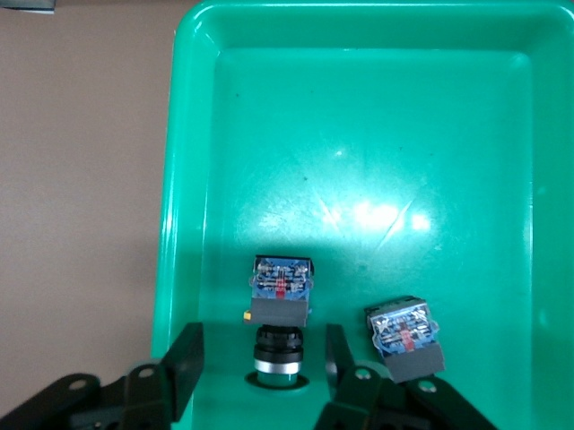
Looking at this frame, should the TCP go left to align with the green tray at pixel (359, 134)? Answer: No
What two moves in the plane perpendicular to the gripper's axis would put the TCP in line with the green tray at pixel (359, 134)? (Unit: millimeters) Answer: Right by 58 millimeters, up by 106 millimeters
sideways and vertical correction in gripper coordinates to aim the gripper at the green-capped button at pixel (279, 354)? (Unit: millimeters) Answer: Right by 6 millimeters, down by 20 millimeters
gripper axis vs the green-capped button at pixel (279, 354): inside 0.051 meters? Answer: Yes
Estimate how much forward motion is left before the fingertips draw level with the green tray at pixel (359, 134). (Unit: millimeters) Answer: 78 millimeters
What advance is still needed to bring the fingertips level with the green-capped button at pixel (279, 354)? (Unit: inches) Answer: 1.1 inches
